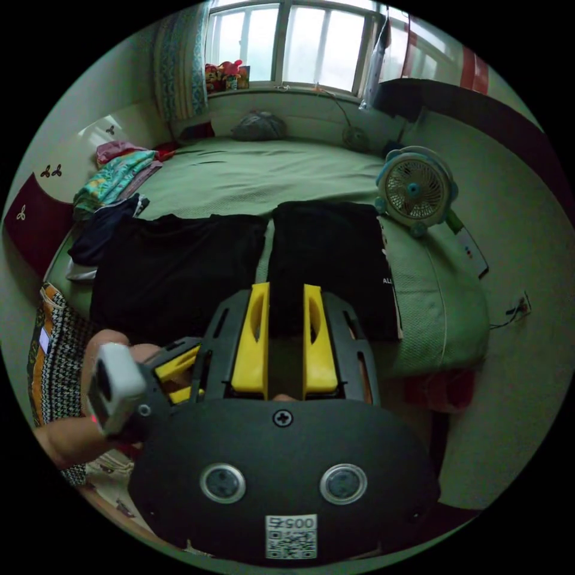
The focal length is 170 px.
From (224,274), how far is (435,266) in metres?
0.664

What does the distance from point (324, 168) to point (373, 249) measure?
667mm

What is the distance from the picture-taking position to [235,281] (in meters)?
0.379

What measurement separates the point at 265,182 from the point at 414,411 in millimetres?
1392

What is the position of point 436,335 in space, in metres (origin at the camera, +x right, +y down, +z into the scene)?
(0.396, 0.118, 0.339)

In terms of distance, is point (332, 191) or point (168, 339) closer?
point (168, 339)

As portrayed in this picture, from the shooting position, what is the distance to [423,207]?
43.3 cm

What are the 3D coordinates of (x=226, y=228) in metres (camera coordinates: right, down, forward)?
(-0.182, -0.182, 0.438)

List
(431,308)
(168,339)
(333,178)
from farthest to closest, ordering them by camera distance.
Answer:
(333,178)
(431,308)
(168,339)

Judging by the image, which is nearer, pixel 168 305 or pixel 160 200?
pixel 168 305

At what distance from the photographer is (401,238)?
492mm

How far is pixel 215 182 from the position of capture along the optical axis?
593 millimetres

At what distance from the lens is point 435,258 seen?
18.05 inches

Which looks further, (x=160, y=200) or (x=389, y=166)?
(x=160, y=200)

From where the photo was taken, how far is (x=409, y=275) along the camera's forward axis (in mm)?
415

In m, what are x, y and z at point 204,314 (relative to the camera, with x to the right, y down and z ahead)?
(-0.187, 0.048, 0.338)

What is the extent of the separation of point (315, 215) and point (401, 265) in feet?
0.965

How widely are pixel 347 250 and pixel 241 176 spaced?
2.005ft

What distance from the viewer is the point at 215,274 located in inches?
15.14

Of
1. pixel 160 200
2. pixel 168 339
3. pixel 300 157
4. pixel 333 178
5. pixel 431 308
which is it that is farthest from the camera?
pixel 300 157

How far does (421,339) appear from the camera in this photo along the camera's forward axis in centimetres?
33.6

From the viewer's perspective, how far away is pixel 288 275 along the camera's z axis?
0.302 m

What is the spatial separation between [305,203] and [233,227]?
0.683ft
